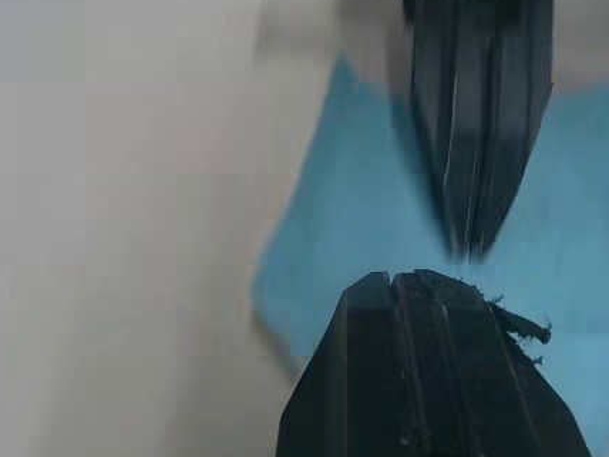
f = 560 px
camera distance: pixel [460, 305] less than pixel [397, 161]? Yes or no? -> Yes
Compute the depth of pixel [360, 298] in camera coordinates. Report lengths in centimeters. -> Roughly 7.6 centimeters
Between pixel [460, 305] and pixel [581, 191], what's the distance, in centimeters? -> Roughly 7.1 centimeters
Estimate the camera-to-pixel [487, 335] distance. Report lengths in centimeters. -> Roughly 6.5 centimeters
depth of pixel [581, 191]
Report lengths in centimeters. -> Roughly 12.3 centimeters
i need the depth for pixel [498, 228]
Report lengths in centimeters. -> Roughly 11.5 centimeters
